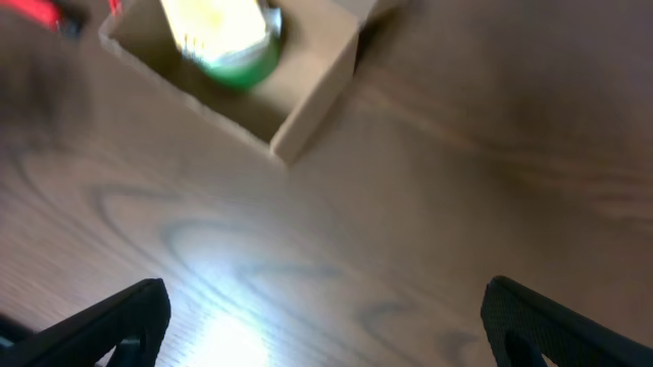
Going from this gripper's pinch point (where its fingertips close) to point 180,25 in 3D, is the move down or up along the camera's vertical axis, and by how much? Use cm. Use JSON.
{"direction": "up", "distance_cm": 17.5}

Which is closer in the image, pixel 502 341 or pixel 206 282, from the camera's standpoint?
pixel 502 341

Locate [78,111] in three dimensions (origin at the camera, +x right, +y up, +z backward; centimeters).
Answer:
(-29.1, 8.4, -38.9)

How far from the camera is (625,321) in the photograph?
0.346 m

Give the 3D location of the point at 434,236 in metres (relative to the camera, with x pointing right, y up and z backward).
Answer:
(0.121, -0.059, -0.362)

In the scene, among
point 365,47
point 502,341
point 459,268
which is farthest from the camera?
point 365,47

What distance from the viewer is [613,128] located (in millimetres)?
369

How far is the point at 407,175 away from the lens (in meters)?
0.370

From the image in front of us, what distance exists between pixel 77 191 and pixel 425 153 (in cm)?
40.2

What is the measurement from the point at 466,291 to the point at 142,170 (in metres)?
0.386

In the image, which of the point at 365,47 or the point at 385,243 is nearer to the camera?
the point at 385,243

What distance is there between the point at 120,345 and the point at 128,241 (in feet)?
1.109

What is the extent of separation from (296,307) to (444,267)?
166 mm

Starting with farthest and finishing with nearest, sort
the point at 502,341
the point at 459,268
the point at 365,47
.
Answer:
the point at 365,47 → the point at 459,268 → the point at 502,341

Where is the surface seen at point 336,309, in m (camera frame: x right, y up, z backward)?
(0.014, -0.137, -0.356)

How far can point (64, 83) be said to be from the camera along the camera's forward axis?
15.48 inches

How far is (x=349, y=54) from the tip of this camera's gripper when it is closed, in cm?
26.7

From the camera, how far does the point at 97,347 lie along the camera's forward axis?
0.068 meters

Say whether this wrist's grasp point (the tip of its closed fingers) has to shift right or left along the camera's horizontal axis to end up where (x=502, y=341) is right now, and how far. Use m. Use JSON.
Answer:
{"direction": "right", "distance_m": 0.047}

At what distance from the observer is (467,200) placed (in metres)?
0.365

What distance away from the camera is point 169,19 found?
0.972ft

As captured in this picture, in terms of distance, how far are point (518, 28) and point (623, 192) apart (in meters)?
0.219

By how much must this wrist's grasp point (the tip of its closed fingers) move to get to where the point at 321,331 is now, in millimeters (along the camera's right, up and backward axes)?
(-2, -126, -260)

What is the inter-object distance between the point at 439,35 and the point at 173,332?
0.452 meters

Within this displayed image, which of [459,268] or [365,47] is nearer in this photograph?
[459,268]

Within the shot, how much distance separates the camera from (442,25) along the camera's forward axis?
38.8 centimetres

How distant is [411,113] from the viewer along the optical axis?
1.238ft
